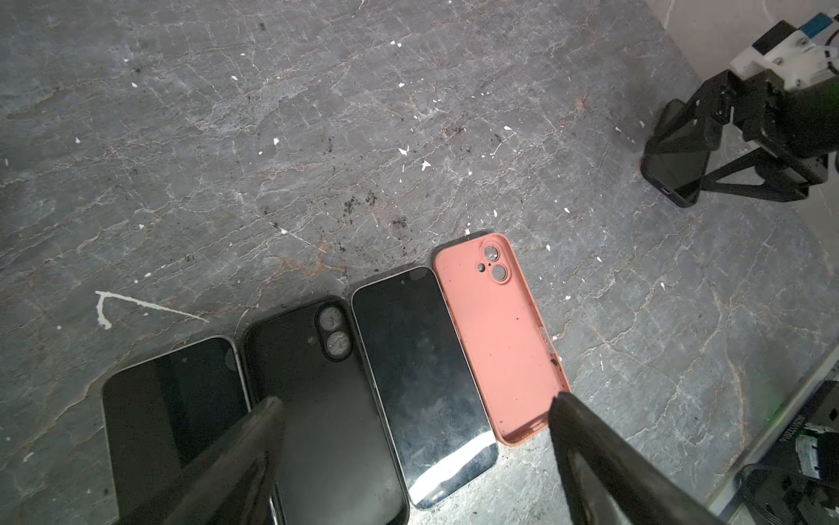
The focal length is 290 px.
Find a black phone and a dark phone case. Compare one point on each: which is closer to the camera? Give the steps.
Black phone: at (435, 414), depth ≈ 21.8 cm
Dark phone case: at (339, 484), depth ≈ 19.2 cm
Compare the depths: 19.2 < 21.8
Closer to the camera: dark phone case
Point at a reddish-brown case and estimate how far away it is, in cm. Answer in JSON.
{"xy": [511, 354], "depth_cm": 24.7}
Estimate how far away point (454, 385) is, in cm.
22.7
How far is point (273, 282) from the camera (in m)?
0.219
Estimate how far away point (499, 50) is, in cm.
36.0
